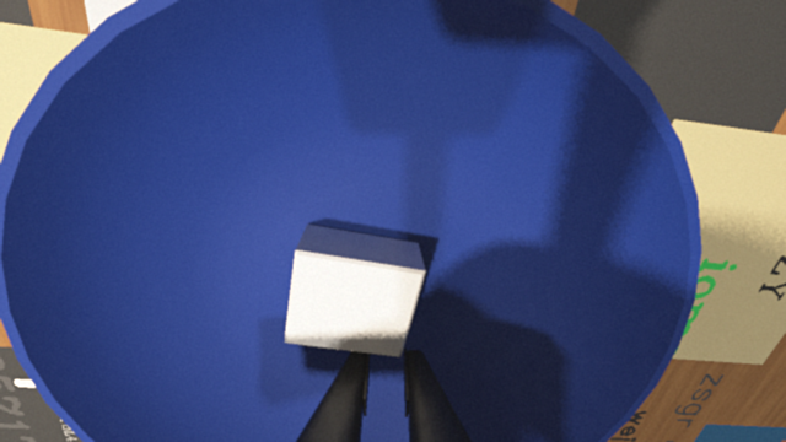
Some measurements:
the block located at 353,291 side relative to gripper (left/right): Left.
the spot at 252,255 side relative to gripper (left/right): Left.
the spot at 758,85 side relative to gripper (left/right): Right.
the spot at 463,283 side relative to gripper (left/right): Right.
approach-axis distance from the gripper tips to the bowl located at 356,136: 1.2 centimeters.
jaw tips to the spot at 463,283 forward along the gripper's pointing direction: 1.6 centimeters.
